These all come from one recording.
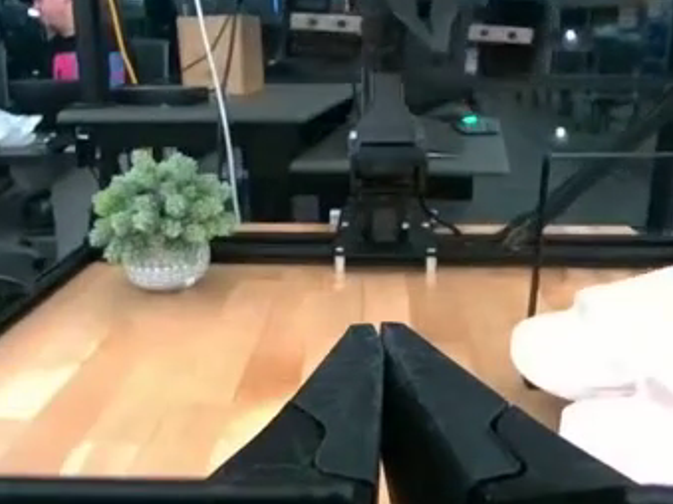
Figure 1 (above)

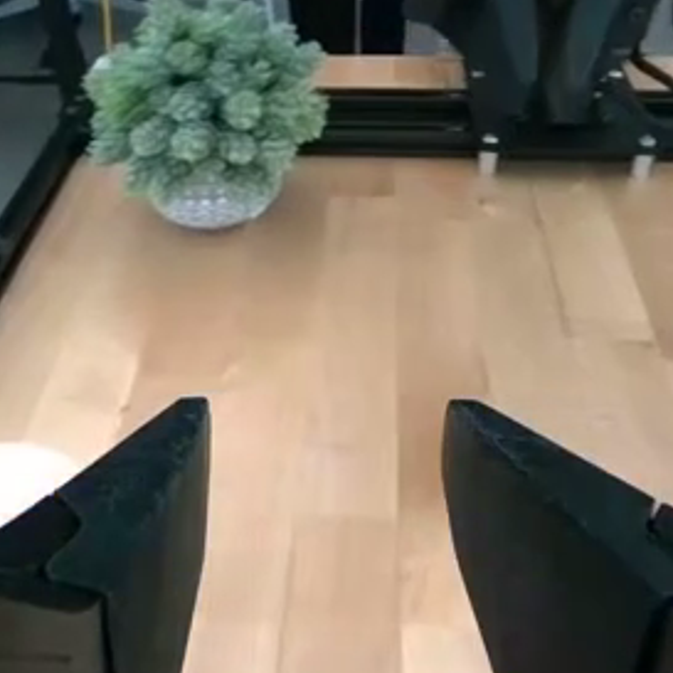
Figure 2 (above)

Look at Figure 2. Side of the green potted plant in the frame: left.
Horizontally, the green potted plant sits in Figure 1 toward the left.
